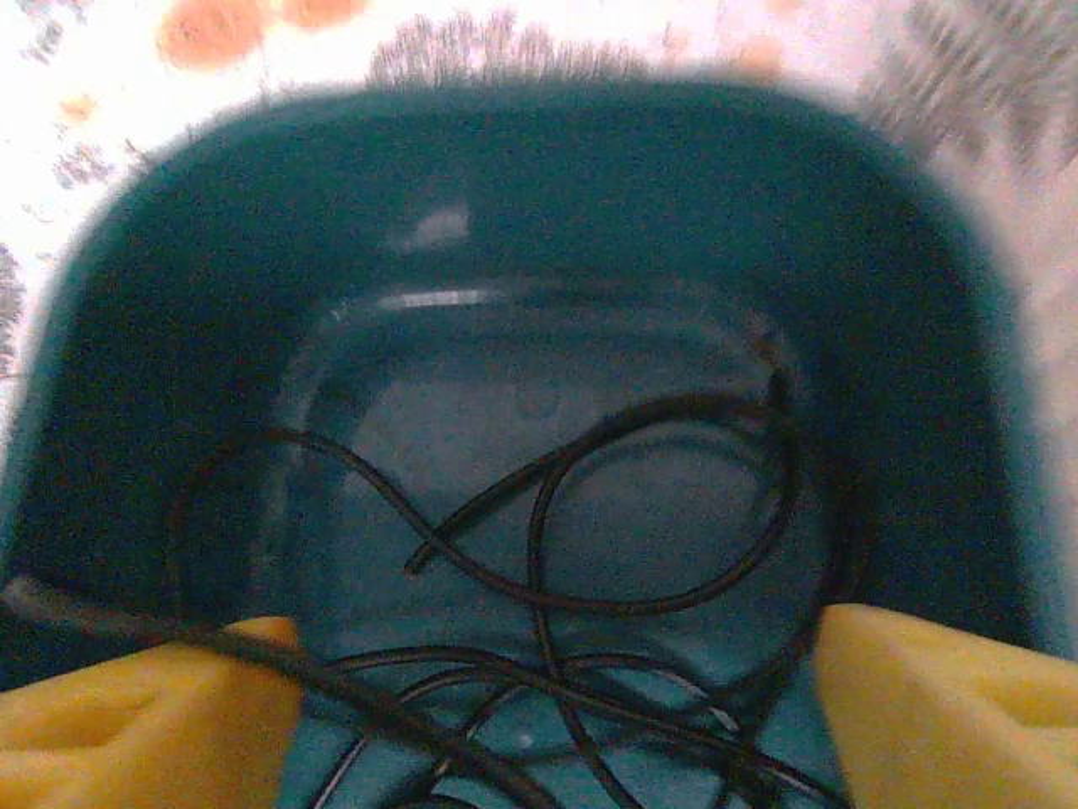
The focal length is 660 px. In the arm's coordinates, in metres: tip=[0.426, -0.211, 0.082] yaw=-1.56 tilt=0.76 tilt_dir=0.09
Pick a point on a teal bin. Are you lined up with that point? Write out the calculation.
Teal bin: at (425, 278)
Where the gripper would land if lowered vertically: (574, 632)
Gap right in the picture ~ -0.036 m
Gap up in the picture ~ 0.087 m
Picture right, in the arm's axes = (cos(yaw), sin(yaw)) = (cos(-1.56), sin(-1.56)) = (0.011, -1.000)
Picture up, in the arm's axes = (-sin(yaw), cos(yaw)) = (1.000, 0.011)
Move = gap right * picture right + gap up * picture up = -0.036 * (0.011, -1.000) + 0.087 * (1.000, 0.011) = (0.087, 0.037) m
Goal = tip + move = (0.426, -0.211) + (0.087, 0.037) = (0.513, -0.174) m
Length of the move = sqrt(0.087**2 + 0.037**2) = 0.095 m
Lined up (within 0.02 m)? 0.095 >= 0.02, so no
